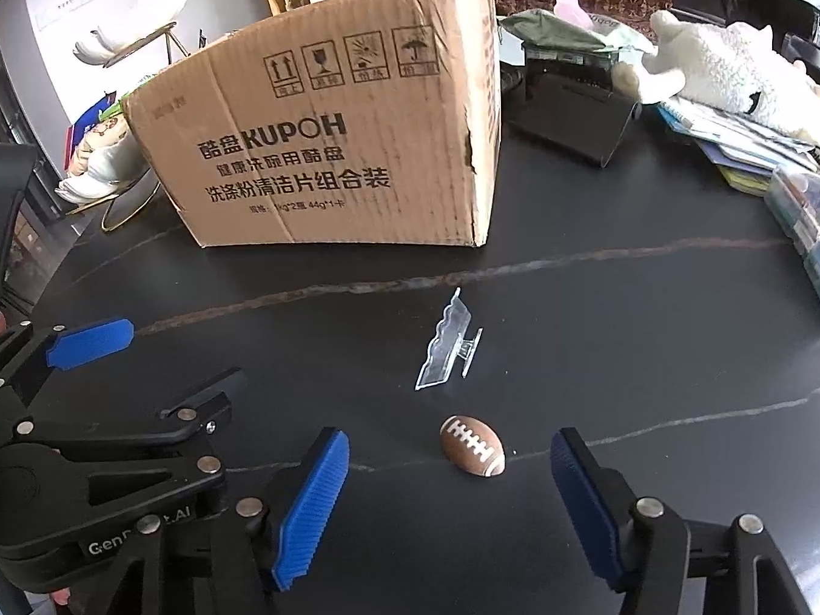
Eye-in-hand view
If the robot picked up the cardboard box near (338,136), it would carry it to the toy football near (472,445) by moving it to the right in the frame.
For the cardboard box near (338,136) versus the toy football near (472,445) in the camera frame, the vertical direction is up.
